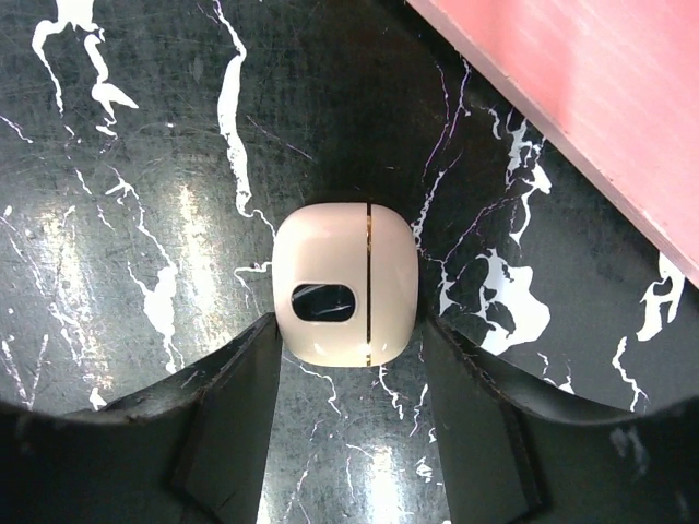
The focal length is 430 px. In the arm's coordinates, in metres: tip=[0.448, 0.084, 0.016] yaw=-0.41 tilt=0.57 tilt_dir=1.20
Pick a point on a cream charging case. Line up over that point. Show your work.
Cream charging case: pixel (343, 257)
Where the gripper would land: (348, 322)
Offset right in the picture ≈ -0.001 m
Offset up in the picture ≈ 0.029 m
Picture right, in the arm's axes = (cos(yaw), sin(yaw)) = (cos(-0.41), sin(-0.41)) = (0.917, -0.399)
Picture up, in the arm's axes = (-sin(yaw), cos(yaw)) = (0.399, 0.917)
Move = offset right × picture right + offset up × picture up = -0.001 × (0.917, -0.399) + 0.029 × (0.399, 0.917) = (0.011, 0.027) m
Target = tip + move = (0.448, 0.084) + (0.011, 0.027) = (0.459, 0.111) m
Distance to move = √(0.011² + 0.027²) = 0.029 m
Already lined up (within 0.02 m)? 0.029 ≥ 0.02, so no
